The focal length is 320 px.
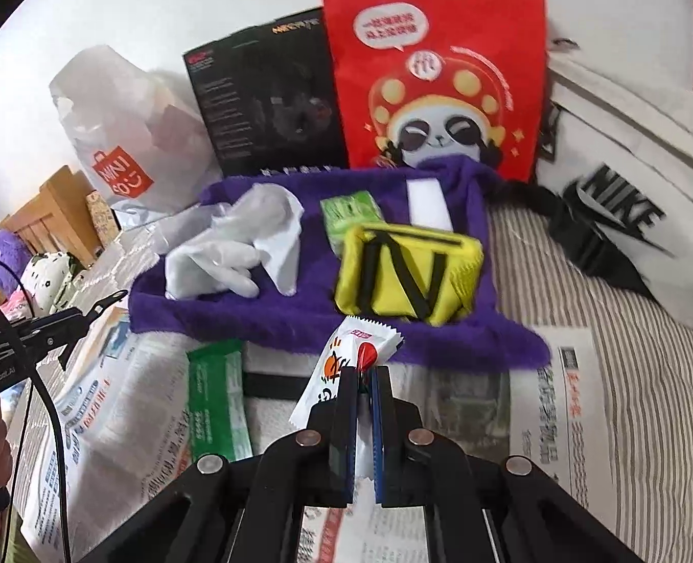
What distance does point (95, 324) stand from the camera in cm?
31.8

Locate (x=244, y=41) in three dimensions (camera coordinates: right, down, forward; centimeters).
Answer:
(-13.0, -29.5, 28.7)

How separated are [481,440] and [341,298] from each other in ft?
0.46

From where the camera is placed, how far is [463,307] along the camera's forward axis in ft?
0.69

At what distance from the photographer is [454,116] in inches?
11.54

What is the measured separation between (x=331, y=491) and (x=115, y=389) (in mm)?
305

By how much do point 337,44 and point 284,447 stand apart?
367 millimetres

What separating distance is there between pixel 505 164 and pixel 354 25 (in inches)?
9.17

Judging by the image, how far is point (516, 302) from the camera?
0.24 m

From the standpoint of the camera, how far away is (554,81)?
22.6 cm

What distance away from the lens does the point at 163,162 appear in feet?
1.25

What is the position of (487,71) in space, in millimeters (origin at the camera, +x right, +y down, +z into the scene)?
(140, -219, 246)

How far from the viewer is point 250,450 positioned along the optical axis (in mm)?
188

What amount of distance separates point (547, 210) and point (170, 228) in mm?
440

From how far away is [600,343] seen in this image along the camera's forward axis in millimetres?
193

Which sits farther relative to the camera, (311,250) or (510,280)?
(311,250)

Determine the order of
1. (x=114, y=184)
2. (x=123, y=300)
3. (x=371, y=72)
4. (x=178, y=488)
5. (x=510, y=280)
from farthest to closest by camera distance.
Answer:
(x=114, y=184) > (x=123, y=300) > (x=371, y=72) > (x=510, y=280) > (x=178, y=488)

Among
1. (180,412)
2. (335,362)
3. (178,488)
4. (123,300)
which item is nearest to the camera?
(178,488)

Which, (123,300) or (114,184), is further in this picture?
(114,184)

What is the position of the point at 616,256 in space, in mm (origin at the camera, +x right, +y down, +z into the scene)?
(255, -27, 217)

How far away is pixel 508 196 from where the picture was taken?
325 millimetres

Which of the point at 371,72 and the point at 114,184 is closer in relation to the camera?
the point at 371,72

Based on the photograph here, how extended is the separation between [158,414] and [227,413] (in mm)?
78
